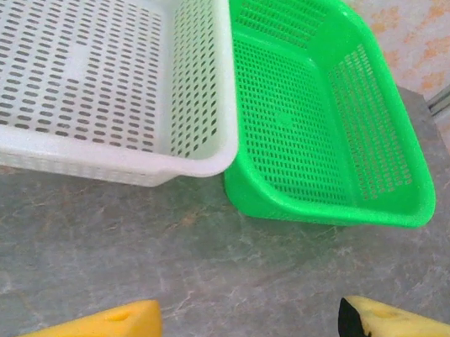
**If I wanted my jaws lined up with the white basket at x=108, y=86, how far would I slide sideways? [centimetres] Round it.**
15cm to the left.

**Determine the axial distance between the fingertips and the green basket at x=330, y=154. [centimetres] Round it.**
About 39cm.

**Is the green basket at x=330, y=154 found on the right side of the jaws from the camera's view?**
Yes.

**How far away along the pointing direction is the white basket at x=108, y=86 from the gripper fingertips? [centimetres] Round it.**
About 29cm.

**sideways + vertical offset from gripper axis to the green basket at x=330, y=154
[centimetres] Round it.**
12cm to the right, 9cm down.

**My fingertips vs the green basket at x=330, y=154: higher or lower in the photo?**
Lower.

